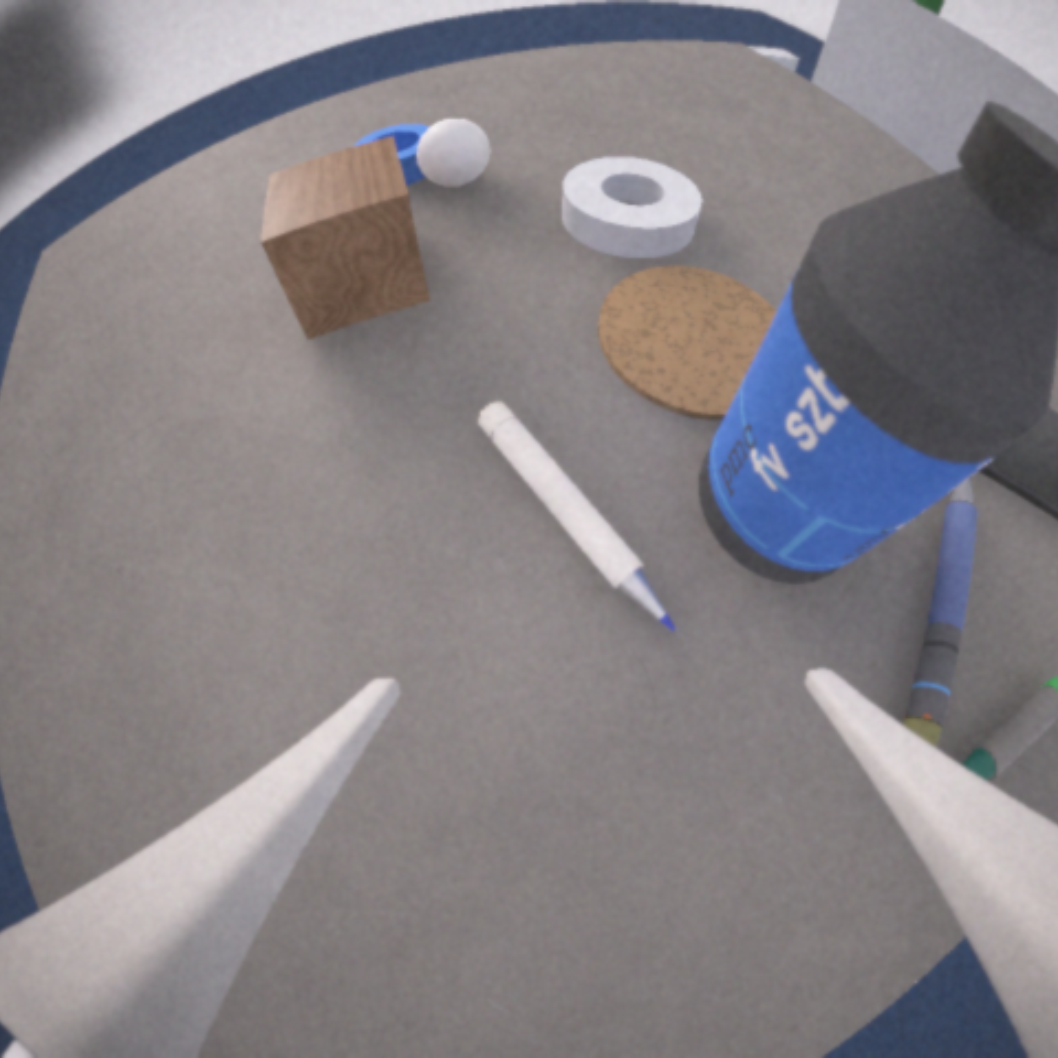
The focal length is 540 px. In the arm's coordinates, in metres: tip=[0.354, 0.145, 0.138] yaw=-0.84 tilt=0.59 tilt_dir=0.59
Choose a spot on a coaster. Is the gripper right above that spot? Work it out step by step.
Coaster: at (684, 338)
Where the gripper would land: (588, 703)
Error right in the image ≈ 0.041 m
Error up in the image ≈ 0.142 m
Image right, in the arm's axes = (cos(yaw), sin(yaw)) = (cos(-0.84), sin(-0.84)) = (0.667, -0.745)
Image up, in the arm's axes = (-sin(yaw), cos(yaw)) = (0.745, 0.667)
Move = error right * image right + error up * image up = 0.041 * (0.667, -0.745) + 0.142 * (0.745, 0.667) = (0.133, 0.064) m
New position = tip + move = (0.354, 0.145) + (0.133, 0.064) = (0.487, 0.209) m
Distance to move = sqrt(0.133^2 + 0.064^2) = 0.148 m
Lined up (within 0.02 m)? 0.148 >= 0.02, so no
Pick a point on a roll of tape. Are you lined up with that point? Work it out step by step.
Roll of tape: at (629, 223)
Where the gripper would land: (588, 703)
Error right in the image ≈ 0.020 m
Error up in the image ≈ 0.199 m
Image right, in the arm's axes = (cos(yaw), sin(yaw)) = (cos(-0.84), sin(-0.84)) = (0.667, -0.745)
Image up, in the arm's axes = (-sin(yaw), cos(yaw)) = (0.745, 0.667)
Move = error right * image right + error up * image up = 0.020 * (0.667, -0.745) + 0.199 * (0.745, 0.667) = (0.162, 0.118) m
New position = tip + move = (0.354, 0.145) + (0.162, 0.118) = (0.516, 0.263) m
Distance to move = sqrt(0.162^2 + 0.118^2) = 0.200 m
Lined up (within 0.02 m)? 0.200 >= 0.02, so no
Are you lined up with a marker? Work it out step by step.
Marker: at (571, 510)
Where the gripper would land: (588, 703)
Error right in the image ≈ -0.005 m
Error up in the image ≈ 0.059 m
Image right, in the arm's axes = (cos(yaw), sin(yaw)) = (cos(-0.84), sin(-0.84)) = (0.667, -0.745)
Image up, in the arm's axes = (-sin(yaw), cos(yaw)) = (0.745, 0.667)
Move = error right * image right + error up * image up = -0.005 * (0.667, -0.745) + 0.059 * (0.745, 0.667) = (0.041, 0.043) m
New position = tip + move = (0.354, 0.145) + (0.041, 0.043) = (0.395, 0.188) m
Distance to move = sqrt(0.041^2 + 0.043^2) = 0.059 m
Lined up (within 0.02 m)? 0.059 >= 0.02, so no
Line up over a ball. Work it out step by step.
Ball: at (452, 153)
Where the gripper would land: (588, 703)
Error right in the image ≈ -0.068 m
Error up in the image ≈ 0.249 m
Image right, in the arm's axes = (cos(yaw), sin(yaw)) = (cos(-0.84), sin(-0.84)) = (0.667, -0.745)
Image up, in the arm's axes = (-sin(yaw), cos(yaw)) = (0.745, 0.667)
Move = error right * image right + error up * image up = -0.068 * (0.667, -0.745) + 0.249 * (0.745, 0.667) = (0.140, 0.217) m
New position = tip + move = (0.354, 0.145) + (0.140, 0.217) = (0.494, 0.362) m
Distance to move = sqrt(0.140^2 + 0.217^2) = 0.258 m
Lined up before the move (within 0.02 m)? 0.258 >= 0.02, so no
